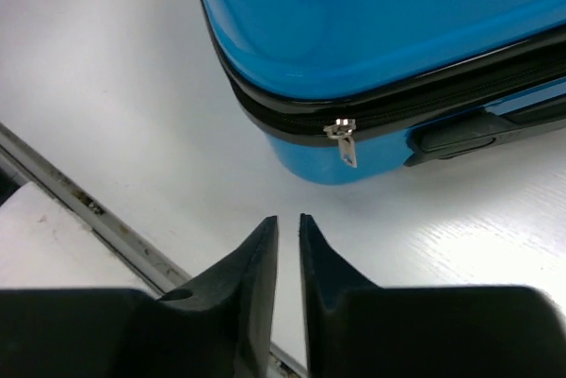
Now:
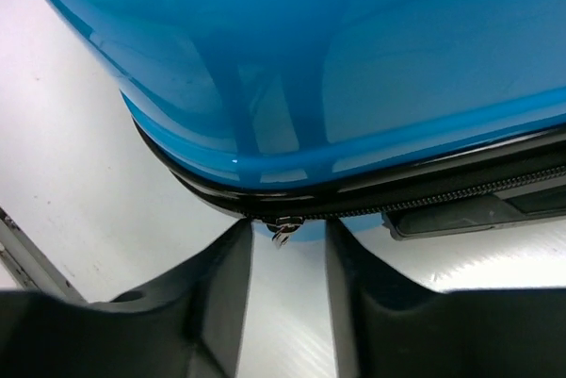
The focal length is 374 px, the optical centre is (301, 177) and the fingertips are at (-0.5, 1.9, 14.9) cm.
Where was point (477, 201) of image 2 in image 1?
[479, 118]
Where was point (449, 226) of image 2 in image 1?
[460, 139]
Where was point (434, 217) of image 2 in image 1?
[448, 132]
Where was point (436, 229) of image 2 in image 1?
[450, 143]
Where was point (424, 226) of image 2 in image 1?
[440, 140]
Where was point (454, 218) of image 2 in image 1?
[463, 132]
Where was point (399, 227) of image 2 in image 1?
[422, 144]
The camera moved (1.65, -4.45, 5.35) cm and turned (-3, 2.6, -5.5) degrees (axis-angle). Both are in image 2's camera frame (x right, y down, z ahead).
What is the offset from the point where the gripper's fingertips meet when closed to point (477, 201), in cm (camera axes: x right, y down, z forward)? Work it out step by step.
Match in image 1: (479, 118)
Lens distortion: small
Corrected for the turn = (479, 118) rotated by (3, -2.6, 5.5) degrees = (466, 116)
Shift in y = 116 - 201 = -85 px
Pixels from centre = 116 - 177 = -61 px
Depth = (focal length * move down - pixels from centre * move ahead) / shift = (374 * (-4.45) - (-61) * 5.35) / (-85) = (-1664.3 - (-326.35)) / (-85) = -1337.95 / (-85) = 15.7 cm
Right of the camera = (x - centre x) * depth / focal length = (477 - 301) * 15.7 / 374 = 7.4 cm
Down from the camera = (y - centre y) * depth / focal length = (201 - 177) * 15.7 / 374 = 1.0 cm
Offset = (right, down, depth) - fingertips = (7.4, 1.0, 15.7) - (-0.5, 1.9, 14.9) = (7.9, -0.9, 0.8) cm
If I closed now, would that point be between the fingertips? no
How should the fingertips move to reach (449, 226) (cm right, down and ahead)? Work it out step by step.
Match in image 1: (460, 139)
Lens distortion: small
Corrected for the turn = (460, 139) rotated by (3, -2.6, 5.5) degrees = (445, 134)
Shift in y = 134 - 226 = -92 px
Pixels from centre = 134 - 177 = -43 px
Depth = (focal length * move down - pixels from centre * move ahead) / shift = (374 * (-4.45) - (-43) * 5.35) / (-92) = (-1664.3 - (-230.05)) / (-92) = -1434.25 / (-92) = 15.6 cm
Right of the camera = (x - centre x) * depth / focal length = (449 - 301) * 15.6 / 374 = 6.2 cm
Down from the camera = (y - centre y) * depth / focal length = (226 - 177) * 15.6 / 374 = 2.0 cm
Offset = (right, down, depth) - fingertips = (6.2, 2.0, 15.6) - (-0.5, 1.9, 14.9) = (6.7, 0.1, 0.7) cm
If I closed now, would that point be between the fingertips? no
